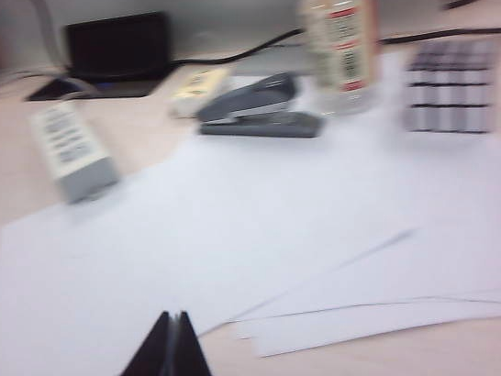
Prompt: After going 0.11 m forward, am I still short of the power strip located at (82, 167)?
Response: Yes.

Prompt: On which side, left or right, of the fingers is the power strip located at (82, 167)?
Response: left

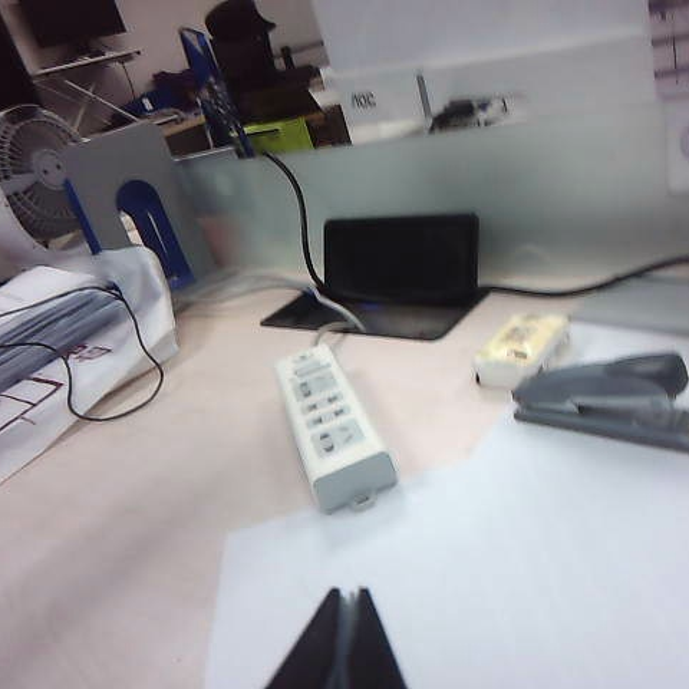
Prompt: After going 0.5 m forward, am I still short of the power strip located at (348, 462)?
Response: No.

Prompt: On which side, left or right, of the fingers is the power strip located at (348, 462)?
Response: left

